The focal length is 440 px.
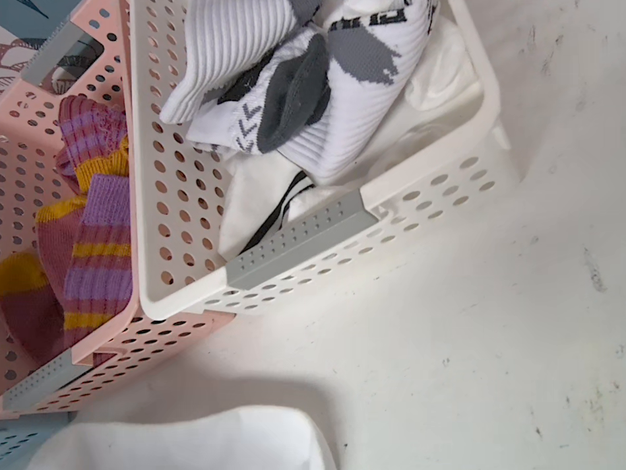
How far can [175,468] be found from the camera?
310 mm

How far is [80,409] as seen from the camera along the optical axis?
16.03 inches

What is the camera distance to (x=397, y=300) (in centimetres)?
25.3

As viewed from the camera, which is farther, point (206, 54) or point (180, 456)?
point (180, 456)

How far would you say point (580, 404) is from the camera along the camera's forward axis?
18.3cm

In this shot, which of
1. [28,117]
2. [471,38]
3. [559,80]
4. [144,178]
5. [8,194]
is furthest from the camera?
[28,117]

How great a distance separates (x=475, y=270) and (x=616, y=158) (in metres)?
0.08

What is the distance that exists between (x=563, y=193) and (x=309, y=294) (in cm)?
16.1

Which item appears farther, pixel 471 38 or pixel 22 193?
pixel 22 193

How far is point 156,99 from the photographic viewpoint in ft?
1.08

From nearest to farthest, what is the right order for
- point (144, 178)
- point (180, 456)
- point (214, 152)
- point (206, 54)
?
point (206, 54)
point (144, 178)
point (180, 456)
point (214, 152)

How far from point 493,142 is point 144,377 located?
318 mm

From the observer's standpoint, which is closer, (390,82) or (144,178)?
(390,82)

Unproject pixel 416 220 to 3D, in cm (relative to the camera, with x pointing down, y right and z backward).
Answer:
(-0.7, 5.6, -23.0)

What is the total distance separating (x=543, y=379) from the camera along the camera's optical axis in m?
0.20

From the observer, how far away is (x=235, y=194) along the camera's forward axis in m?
0.31

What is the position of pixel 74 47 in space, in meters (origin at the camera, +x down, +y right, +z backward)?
(-0.156, -0.210, -0.443)

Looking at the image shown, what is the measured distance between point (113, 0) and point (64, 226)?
18.2 cm

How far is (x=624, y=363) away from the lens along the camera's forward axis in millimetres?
177

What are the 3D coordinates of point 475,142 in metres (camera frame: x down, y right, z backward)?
(-0.031, 0.061, -0.160)

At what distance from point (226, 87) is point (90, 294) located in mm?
180

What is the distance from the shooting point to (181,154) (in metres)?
0.32

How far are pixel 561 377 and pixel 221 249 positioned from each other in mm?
215
